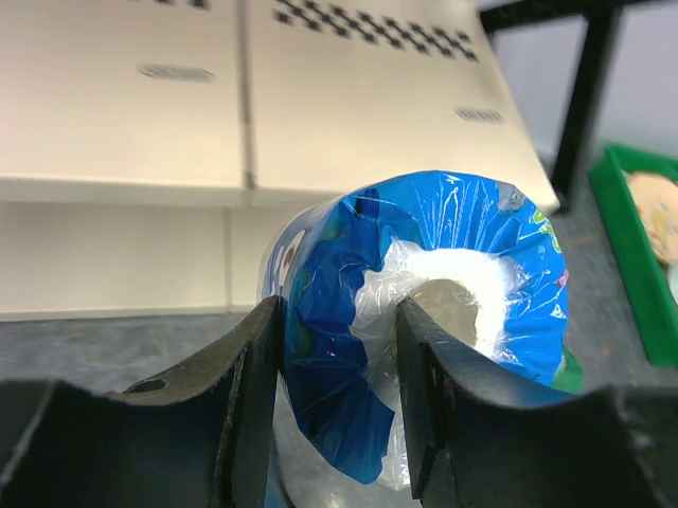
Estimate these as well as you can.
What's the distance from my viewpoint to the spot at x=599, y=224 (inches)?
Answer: That's 26.7in.
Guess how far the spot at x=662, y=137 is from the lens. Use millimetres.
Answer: 709mm.
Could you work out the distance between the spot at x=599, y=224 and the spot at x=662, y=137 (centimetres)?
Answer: The distance is about 20.3cm.
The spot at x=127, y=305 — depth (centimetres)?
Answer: Around 39.0cm.
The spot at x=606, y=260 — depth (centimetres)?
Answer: I'd say 64.7cm.
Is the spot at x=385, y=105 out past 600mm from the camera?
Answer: no
